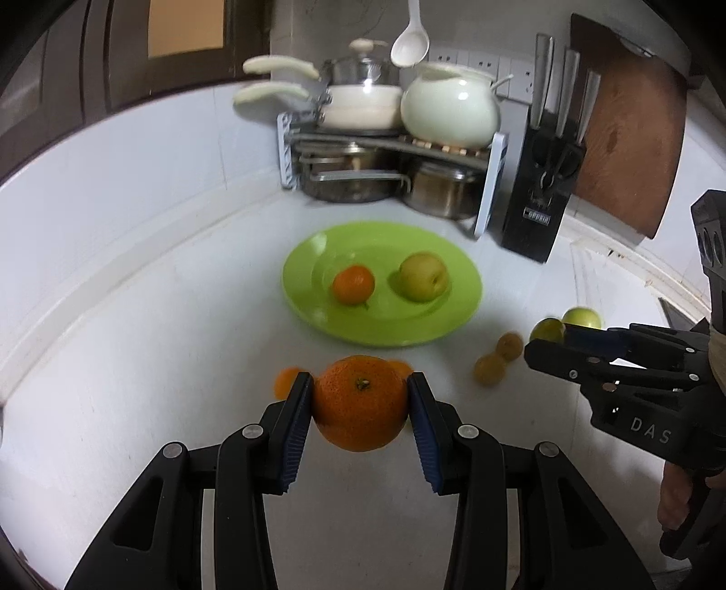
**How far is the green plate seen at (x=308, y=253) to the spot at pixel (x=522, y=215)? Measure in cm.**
The straight-line distance between the green plate seen at (x=308, y=253) and the spot at pixel (x=522, y=215) is 31.2 cm.

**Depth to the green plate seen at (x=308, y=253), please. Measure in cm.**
The distance from the camera to the green plate seen at (x=308, y=253) is 33.1 cm.

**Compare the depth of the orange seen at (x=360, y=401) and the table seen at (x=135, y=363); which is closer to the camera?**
Of the orange seen at (x=360, y=401) and the table seen at (x=135, y=363), the shallower in depth is the orange.

